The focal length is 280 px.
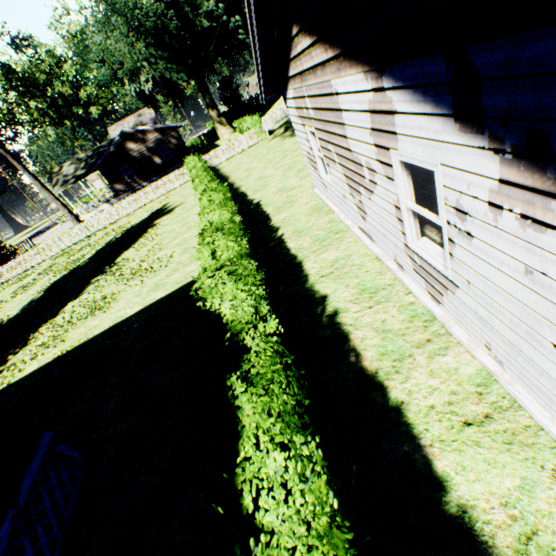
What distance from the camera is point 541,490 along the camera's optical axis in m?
2.68

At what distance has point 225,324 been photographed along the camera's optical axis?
399 cm

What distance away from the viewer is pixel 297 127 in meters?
9.02

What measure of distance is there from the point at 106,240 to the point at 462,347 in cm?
2405

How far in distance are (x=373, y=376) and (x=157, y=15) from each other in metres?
35.8

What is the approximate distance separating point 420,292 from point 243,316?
3.15 metres

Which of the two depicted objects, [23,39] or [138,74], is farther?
[138,74]

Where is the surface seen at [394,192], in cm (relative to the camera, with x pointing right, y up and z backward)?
(175, 128, -416)

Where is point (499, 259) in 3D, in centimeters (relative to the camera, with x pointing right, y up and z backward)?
(208, 18, -261)

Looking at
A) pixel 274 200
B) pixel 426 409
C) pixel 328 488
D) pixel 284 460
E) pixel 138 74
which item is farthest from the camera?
pixel 138 74

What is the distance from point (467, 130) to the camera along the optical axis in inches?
90.3

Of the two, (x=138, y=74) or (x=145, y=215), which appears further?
(x=138, y=74)

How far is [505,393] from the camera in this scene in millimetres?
3395

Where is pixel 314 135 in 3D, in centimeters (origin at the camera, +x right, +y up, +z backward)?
(104, 414, -805)

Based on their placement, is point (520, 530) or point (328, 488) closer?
point (328, 488)

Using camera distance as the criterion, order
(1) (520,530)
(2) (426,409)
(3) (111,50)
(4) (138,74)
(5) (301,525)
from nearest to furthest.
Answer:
1. (5) (301,525)
2. (1) (520,530)
3. (2) (426,409)
4. (3) (111,50)
5. (4) (138,74)

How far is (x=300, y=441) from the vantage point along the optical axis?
2.29m

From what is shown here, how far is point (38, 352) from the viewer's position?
10.3 metres

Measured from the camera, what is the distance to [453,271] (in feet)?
11.5

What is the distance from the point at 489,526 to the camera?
8.69 ft

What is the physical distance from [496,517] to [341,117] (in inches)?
223

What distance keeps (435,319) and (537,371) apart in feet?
5.82

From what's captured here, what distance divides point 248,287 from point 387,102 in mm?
3031
